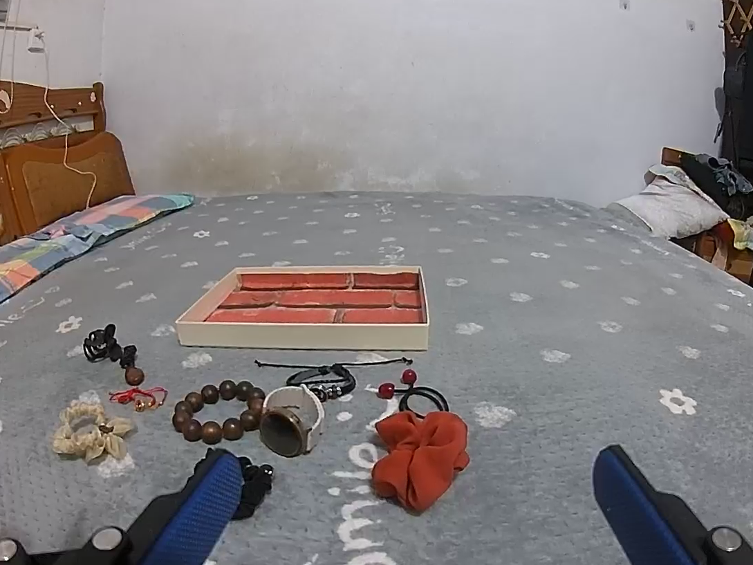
1. If a laser pointer's dot moved from the orange scrunchie at [426, 449] to the cream scrunchie at [96, 439] on a screen displaying this picture, would it travel right or left?
A: left
B: right
A
2. Looking at the front of a transparency of this image, is the cream scrunchie at [96, 439] on the right or left of the orange scrunchie at [426, 449]?
A: right
B: left
B
